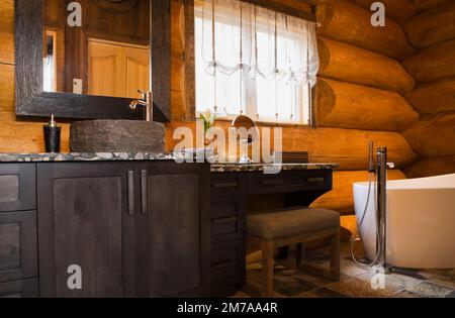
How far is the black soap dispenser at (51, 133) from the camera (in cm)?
175.0
